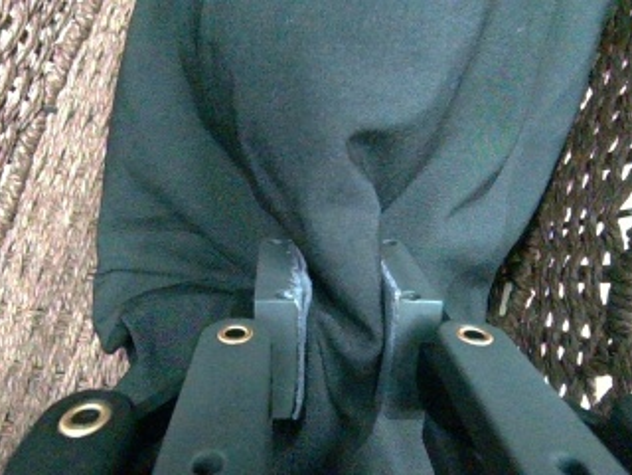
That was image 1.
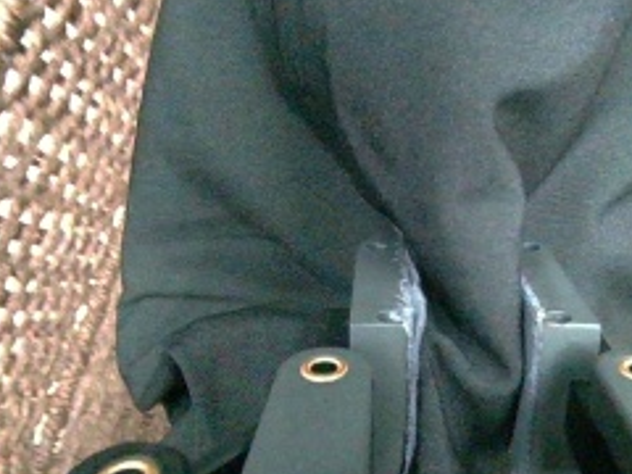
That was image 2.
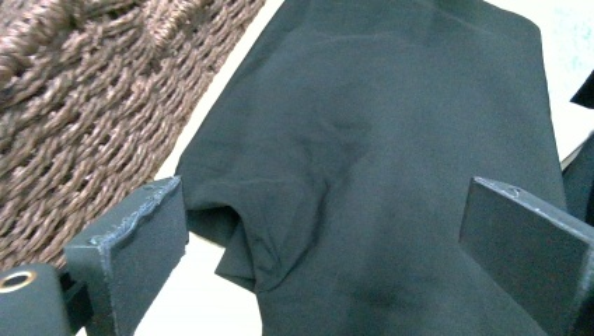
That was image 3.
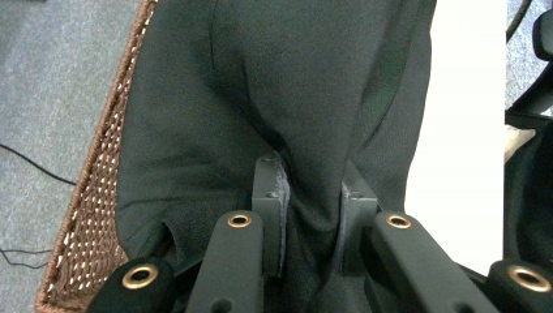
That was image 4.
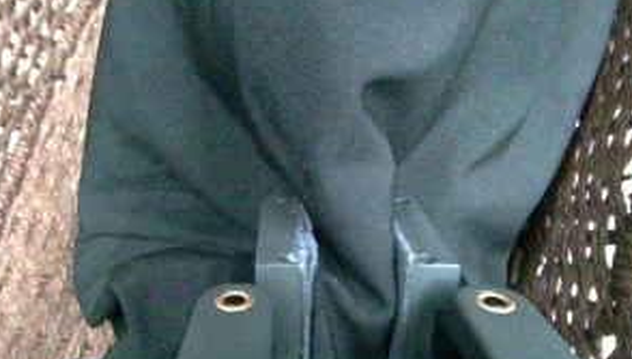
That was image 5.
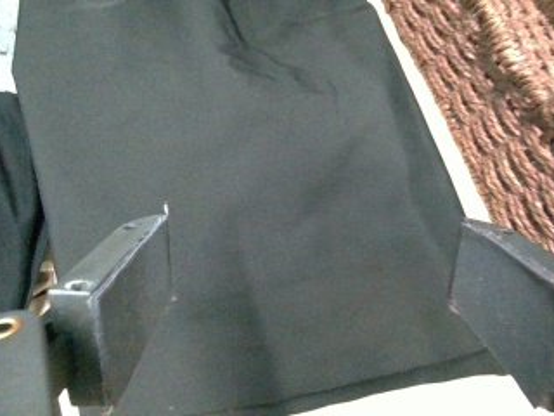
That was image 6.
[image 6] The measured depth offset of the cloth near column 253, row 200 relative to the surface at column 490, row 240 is four inches.
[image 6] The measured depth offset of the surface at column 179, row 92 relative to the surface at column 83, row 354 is five inches.
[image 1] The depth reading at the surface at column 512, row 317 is eight inches.
